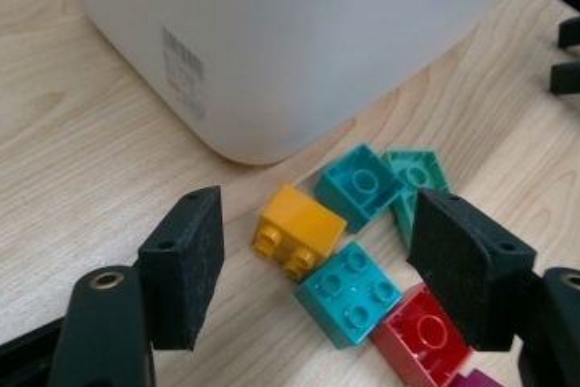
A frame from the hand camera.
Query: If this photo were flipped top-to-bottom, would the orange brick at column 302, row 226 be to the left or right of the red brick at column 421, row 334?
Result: left
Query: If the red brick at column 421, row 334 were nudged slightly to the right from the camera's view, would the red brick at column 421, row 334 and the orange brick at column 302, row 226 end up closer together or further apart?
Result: further apart
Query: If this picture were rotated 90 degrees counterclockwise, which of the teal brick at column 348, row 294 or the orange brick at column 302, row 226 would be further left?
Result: the orange brick
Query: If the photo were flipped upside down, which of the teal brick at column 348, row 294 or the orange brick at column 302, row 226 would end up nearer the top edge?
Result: the teal brick
